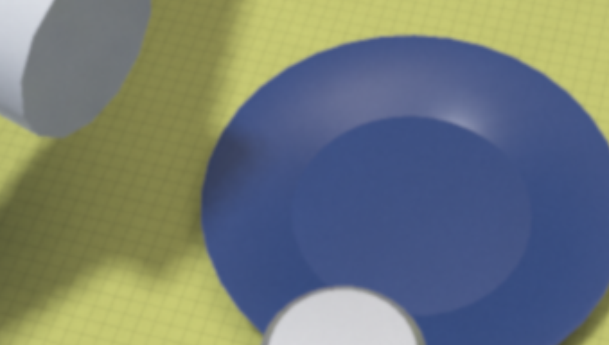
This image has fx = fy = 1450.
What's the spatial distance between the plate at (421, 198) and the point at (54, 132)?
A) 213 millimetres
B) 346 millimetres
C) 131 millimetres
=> A)
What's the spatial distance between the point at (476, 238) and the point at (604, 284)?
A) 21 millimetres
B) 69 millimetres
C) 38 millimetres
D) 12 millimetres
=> B)
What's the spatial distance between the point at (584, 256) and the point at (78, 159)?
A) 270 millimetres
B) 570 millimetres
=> A)
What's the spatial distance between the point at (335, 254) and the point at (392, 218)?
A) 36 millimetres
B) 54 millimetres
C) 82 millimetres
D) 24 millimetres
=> A)
